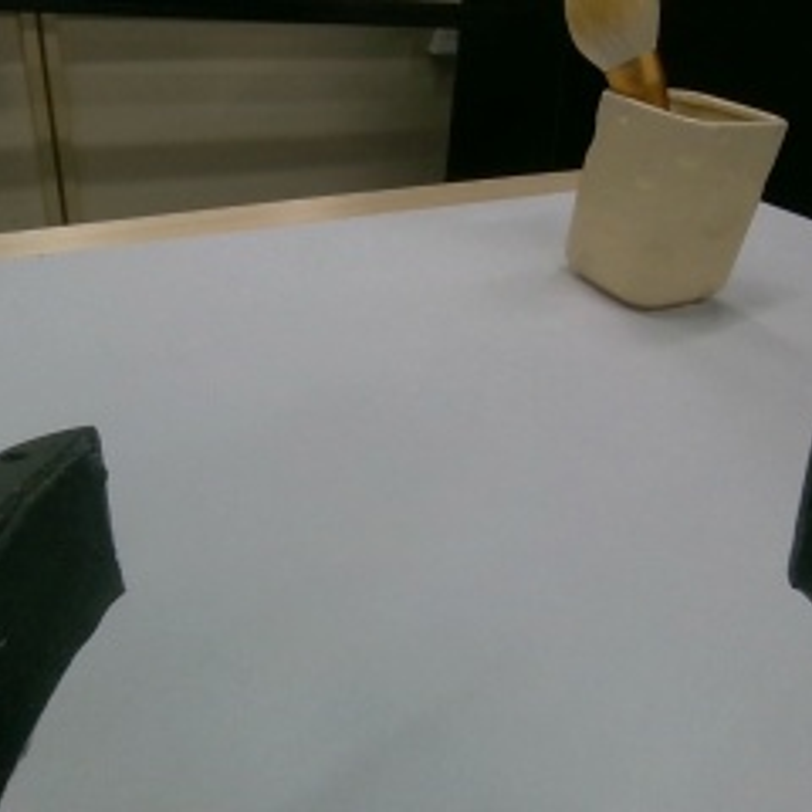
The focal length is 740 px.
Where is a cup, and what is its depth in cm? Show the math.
Position in the image: (671, 197)
Opposite edges: (580, 176), (750, 222)
Span in pixels = sqrt((750 - 580)^2 + (222 - 176)^2) = 176 px
True span: about 9.9 cm
Distance from the camera = focal length * true span / span in pixels = 740 * 9.9 / 176 = 41.6 cm
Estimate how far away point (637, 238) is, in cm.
40.9
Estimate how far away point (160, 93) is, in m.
1.435
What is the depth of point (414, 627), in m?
0.220
